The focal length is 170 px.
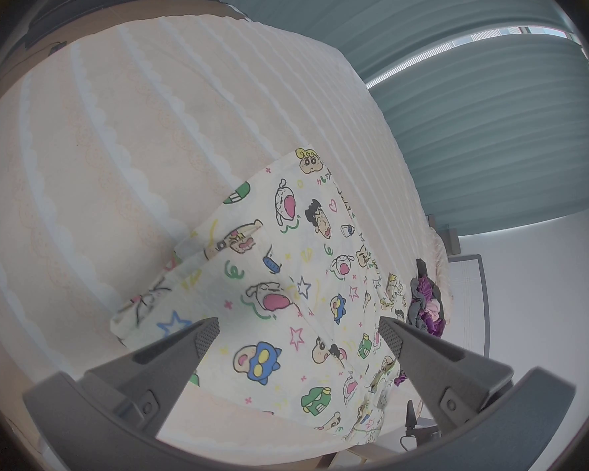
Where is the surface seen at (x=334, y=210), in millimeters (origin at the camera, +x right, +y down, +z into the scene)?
(65, -41, 275)

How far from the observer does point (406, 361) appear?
6.1 cm

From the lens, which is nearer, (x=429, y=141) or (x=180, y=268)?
(x=180, y=268)

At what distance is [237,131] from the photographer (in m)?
0.182

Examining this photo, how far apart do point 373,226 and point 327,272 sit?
20.8 centimetres

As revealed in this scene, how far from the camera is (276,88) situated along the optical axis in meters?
0.243

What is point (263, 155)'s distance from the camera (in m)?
0.202

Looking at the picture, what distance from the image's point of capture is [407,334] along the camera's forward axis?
0.204ft

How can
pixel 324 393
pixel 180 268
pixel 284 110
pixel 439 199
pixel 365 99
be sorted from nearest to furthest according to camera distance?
pixel 180 268
pixel 324 393
pixel 284 110
pixel 365 99
pixel 439 199

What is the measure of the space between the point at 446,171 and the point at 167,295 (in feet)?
5.855

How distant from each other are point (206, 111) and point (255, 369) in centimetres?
27.7

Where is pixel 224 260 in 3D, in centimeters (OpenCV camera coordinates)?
(-6.2, 2.2, 14.6)

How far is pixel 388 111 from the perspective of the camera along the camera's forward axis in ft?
3.311

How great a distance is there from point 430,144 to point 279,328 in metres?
1.592

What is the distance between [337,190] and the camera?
0.287 meters

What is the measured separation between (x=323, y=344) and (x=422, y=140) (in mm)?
1539

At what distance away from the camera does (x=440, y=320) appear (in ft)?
1.771

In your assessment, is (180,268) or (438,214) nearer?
(180,268)

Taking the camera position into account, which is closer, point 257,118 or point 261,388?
point 261,388

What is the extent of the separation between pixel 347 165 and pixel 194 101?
29.7cm

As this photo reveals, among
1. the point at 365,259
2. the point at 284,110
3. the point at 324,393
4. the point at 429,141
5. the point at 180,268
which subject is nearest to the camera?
the point at 180,268

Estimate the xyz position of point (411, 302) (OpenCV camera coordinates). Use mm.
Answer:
(436, 252, 539)

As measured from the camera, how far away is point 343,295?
25.4cm
